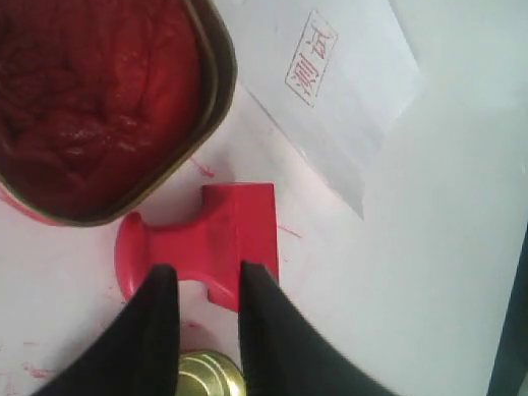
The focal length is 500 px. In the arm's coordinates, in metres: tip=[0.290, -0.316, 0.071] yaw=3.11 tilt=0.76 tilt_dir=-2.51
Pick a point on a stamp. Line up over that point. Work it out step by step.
Stamp: at (218, 231)
Spot straight below the gripper: (125, 279)
Offset right in the image ≈ 0.027 m
Offset up in the image ≈ 0.014 m
Image right, in the arm's axes = (cos(yaw), sin(yaw)) = (cos(3.11), sin(3.11)) = (-1.000, 0.032)
Image up, in the arm's axes = (-sin(yaw), cos(yaw)) = (-0.032, -1.000)
Move = offset right · image right + offset up · image up = 0.027 · (-1.000, 0.032) + 0.014 · (-0.032, -1.000) = (-0.027, -0.013) m
Goal = tip + move = (0.290, -0.316) + (-0.027, -0.013) = (0.263, -0.329) m
Length of the move = √((-0.027)² + (-0.013)²) = 0.030 m
Lined up before moving (within 0.02 m)? 0.030 ≥ 0.02, so no
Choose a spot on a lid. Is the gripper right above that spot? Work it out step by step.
Lid: at (208, 393)
Spot straight below the gripper: (125, 279)
Offset right in the image ≈ 0.035 m
Offset up in the image ≈ -0.042 m
Image right, in the arm's axes = (cos(yaw), sin(yaw)) = (cos(3.11), sin(3.11)) = (-1.000, 0.032)
Image up, in the arm's axes = (-sin(yaw), cos(yaw)) = (-0.032, -1.000)
Move = offset right · image right + offset up · image up = 0.035 · (-1.000, 0.032) + (-0.042) · (-0.032, -1.000) = (-0.034, 0.043) m
Goal = tip + move = (0.290, -0.316) + (-0.034, 0.043) = (0.256, -0.273) m
Length of the move = √((-0.034)² + 0.043²) = 0.055 m
Lined up (within 0.02 m)? 0.055 ≥ 0.02, so no
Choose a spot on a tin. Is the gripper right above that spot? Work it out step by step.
Tin: at (61, 78)
Spot straight below the gripper: (125, 279)
Offset right in the image ≈ -0.024 m
Offset up in the image ≈ 0.056 m
Image right, in the arm's axes = (cos(yaw), sin(yaw)) = (cos(3.11), sin(3.11)) = (-1.000, 0.032)
Image up, in the arm's axes = (-sin(yaw), cos(yaw)) = (-0.032, -1.000)
Move = offset right · image right + offset up · image up = -0.024 · (-1.000, 0.032) + 0.056 · (-0.032, -1.000) = (0.022, -0.057) m
Goal = tip + move = (0.290, -0.316) + (0.022, -0.057) = (0.312, -0.373) m
Length of the move = √(0.022² + (-0.057)²) = 0.061 m
Lined up (within 0.02 m)? 0.061 ≥ 0.02, so no
